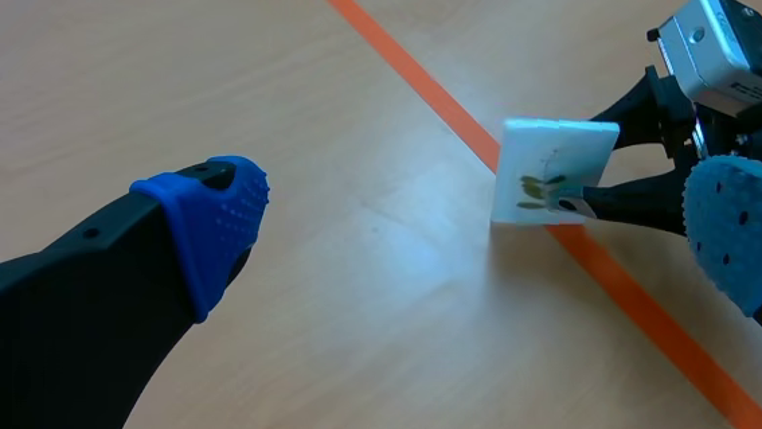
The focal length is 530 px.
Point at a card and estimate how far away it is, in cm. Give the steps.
Pixel: (551, 170)
Edges: (498, 169), (601, 176)
Span in pixels = √((601 − 498)² + (176 − 169)²) = 103 px
True span ≈ 6.0 cm
Distance from the camera = focal length × true span ÷ span in pixels = 530 × 6.0 ÷ 103 = 30.9 cm
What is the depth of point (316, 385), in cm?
28.0
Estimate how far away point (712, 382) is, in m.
0.284
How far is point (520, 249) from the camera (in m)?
0.330
